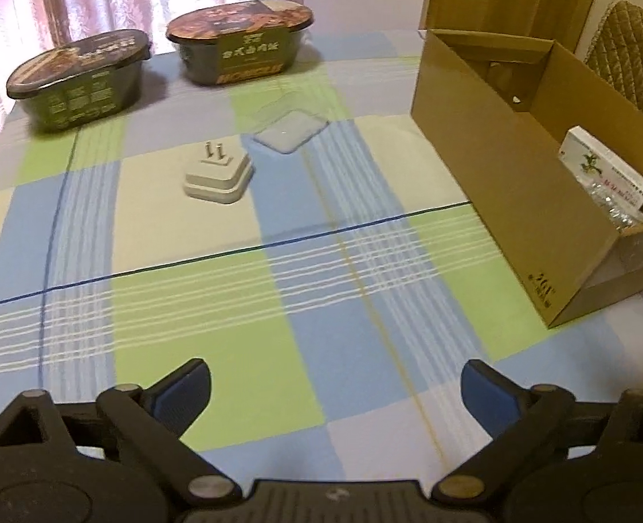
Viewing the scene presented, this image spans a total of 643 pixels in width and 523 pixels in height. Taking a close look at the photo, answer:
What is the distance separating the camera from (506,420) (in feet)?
0.329

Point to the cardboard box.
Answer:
(484, 159)

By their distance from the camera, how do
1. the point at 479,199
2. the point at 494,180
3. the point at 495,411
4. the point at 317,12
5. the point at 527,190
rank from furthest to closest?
the point at 317,12, the point at 479,199, the point at 494,180, the point at 527,190, the point at 495,411

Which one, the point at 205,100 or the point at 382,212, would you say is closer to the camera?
the point at 382,212

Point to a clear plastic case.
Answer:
[290, 129]

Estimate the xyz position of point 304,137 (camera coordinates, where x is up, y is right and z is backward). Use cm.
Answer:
(14.5, -2.0, -48.9)

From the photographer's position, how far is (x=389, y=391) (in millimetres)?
306

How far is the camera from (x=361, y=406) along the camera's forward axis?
0.299m

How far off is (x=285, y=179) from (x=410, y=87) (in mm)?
280

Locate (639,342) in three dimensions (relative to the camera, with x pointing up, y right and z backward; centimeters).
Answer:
(-8.1, 31.6, -33.4)

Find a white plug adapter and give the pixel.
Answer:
(219, 178)

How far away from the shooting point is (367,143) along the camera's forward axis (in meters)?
0.492

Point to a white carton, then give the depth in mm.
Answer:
(604, 169), 407 mm

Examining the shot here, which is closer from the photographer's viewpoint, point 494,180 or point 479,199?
point 494,180

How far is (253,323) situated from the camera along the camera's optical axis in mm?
339

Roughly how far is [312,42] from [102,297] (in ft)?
1.800

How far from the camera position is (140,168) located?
0.446 meters

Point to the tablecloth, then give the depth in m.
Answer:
[243,308], 0.347 m

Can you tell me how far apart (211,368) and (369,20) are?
3.104ft

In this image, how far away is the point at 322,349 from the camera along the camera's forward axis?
1.076 feet

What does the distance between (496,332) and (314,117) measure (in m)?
0.337

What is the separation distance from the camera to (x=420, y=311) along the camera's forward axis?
35.3 centimetres
